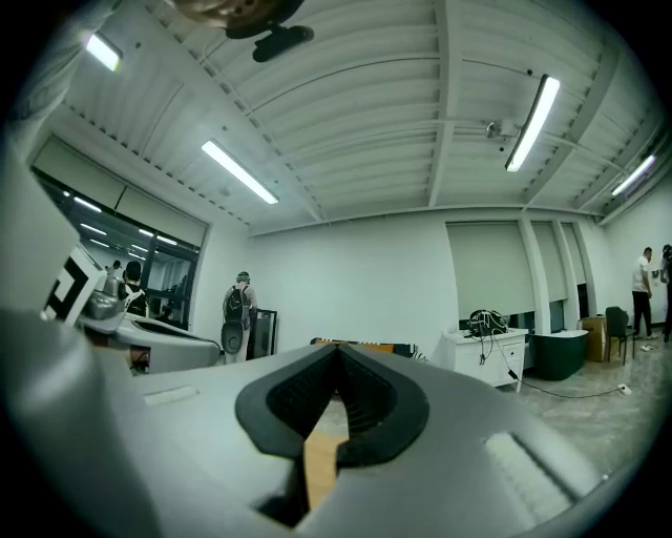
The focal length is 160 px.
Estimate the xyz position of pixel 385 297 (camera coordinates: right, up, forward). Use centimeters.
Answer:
(67.7, -45.5, 215.7)

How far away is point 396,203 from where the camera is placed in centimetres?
231.7

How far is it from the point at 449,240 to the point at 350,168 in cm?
179.5

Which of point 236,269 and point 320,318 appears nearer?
point 320,318

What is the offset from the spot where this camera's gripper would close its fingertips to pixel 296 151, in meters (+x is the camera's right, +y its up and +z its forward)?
(-0.469, 1.368, 1.466)

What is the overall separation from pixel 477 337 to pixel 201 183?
4231 millimetres

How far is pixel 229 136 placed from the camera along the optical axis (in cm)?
124.8

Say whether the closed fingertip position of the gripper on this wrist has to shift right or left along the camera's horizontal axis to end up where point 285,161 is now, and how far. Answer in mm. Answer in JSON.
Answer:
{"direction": "left", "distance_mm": 641}

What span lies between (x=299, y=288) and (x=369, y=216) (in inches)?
66.11

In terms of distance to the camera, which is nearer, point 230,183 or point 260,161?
point 260,161

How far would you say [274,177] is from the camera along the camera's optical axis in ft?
6.323

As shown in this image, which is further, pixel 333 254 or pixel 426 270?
pixel 333 254

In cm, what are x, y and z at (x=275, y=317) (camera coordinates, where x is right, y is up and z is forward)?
(-109.8, -92.4, 262.1)

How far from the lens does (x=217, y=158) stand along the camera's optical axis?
114.4 cm

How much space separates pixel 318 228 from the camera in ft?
9.271

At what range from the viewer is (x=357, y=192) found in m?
2.247

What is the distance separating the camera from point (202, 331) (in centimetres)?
221.9

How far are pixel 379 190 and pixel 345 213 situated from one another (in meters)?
0.670

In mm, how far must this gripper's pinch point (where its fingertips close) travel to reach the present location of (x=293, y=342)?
2734

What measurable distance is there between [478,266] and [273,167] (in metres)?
3.100

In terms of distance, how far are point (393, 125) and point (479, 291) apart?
2366 mm

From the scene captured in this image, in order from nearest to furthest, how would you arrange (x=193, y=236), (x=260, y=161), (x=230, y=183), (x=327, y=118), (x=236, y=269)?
(x=327, y=118)
(x=260, y=161)
(x=230, y=183)
(x=193, y=236)
(x=236, y=269)

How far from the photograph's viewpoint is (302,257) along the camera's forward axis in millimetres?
2766

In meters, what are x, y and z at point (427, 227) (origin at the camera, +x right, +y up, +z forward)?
(1.379, 0.584, 2.206)

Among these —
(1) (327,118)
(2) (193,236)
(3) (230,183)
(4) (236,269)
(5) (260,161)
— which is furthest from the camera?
(4) (236,269)

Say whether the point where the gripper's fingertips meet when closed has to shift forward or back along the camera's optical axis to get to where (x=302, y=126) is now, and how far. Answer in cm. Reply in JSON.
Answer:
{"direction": "forward", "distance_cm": 116.7}

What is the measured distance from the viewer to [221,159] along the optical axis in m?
1.164
